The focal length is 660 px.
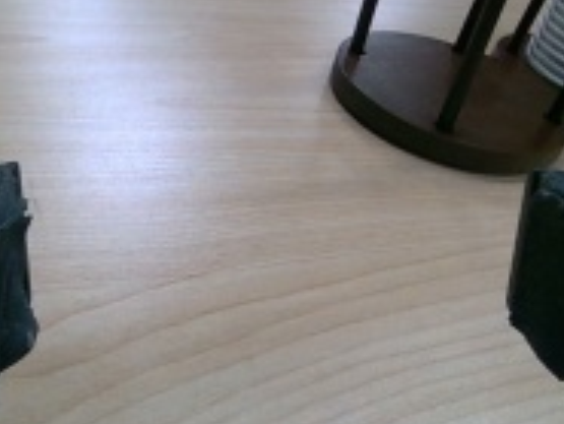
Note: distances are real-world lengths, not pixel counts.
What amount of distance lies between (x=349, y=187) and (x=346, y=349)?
0.078m

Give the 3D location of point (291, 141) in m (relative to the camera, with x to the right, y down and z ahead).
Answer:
(0.003, -0.028, 0.262)

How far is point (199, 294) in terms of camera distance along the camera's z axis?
18.5 cm

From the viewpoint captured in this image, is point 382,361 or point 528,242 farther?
point 382,361

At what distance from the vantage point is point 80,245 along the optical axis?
0.614ft

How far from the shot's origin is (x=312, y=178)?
245 millimetres

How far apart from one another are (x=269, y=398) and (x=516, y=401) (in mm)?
69

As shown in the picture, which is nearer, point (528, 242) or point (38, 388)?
point (528, 242)

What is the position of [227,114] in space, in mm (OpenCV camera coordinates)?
(-23, -39, 265)

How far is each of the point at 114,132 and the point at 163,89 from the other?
0.040 metres

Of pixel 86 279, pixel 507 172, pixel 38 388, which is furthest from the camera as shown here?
pixel 507 172

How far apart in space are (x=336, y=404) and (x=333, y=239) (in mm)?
65

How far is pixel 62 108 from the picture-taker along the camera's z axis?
239 mm

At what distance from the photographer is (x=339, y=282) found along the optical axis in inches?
8.07

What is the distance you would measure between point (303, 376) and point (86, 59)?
0.170 meters

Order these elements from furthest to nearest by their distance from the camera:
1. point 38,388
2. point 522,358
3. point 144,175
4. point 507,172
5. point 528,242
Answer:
1. point 507,172
2. point 144,175
3. point 522,358
4. point 38,388
5. point 528,242

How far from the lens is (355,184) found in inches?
9.80

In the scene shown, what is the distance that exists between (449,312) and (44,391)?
12.1cm

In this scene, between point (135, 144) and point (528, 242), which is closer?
point (528, 242)

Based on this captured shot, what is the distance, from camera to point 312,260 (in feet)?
0.686

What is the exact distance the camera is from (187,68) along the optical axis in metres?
0.287

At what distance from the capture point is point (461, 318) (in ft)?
0.678

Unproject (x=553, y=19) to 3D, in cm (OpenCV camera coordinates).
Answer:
(13.3, -9.5, 34.2)
